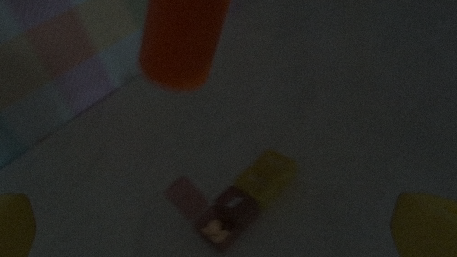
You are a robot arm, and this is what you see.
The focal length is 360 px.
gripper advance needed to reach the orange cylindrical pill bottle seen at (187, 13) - 135 mm
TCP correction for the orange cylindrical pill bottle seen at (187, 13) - 13 mm left, then 15 mm up
